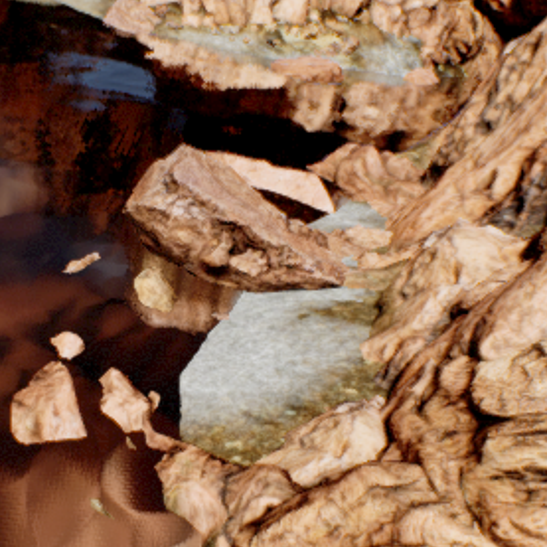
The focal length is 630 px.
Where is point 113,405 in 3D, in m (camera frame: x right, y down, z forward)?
(-2.68, 2.21, 10.07)

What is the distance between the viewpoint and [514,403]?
305 inches

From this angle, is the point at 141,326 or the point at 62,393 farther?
the point at 141,326

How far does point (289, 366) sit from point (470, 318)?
11.6ft

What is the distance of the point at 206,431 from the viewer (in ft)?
33.6

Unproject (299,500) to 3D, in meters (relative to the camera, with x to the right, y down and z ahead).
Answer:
(0.26, 2.71, 7.51)

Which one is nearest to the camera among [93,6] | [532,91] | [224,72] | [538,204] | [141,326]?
[141,326]

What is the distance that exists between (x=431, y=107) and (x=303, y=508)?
3314cm

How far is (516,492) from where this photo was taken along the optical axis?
7.07 m

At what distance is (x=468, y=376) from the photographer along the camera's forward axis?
28.9ft

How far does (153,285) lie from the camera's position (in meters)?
13.3

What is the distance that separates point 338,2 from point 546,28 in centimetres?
2832

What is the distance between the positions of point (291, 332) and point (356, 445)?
3.99 m

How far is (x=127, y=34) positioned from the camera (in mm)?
36713

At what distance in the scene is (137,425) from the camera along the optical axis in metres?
9.91

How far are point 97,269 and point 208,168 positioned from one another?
3890 millimetres

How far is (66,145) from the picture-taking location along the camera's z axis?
19.8m

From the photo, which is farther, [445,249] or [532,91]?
[532,91]

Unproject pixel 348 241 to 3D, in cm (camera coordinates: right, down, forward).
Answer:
(179, -77, 1718)

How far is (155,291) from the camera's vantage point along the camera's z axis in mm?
13278

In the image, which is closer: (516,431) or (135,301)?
(516,431)

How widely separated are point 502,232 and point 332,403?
600cm

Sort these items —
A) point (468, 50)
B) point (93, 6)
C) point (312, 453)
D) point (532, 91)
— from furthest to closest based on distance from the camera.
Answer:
point (468, 50)
point (93, 6)
point (532, 91)
point (312, 453)
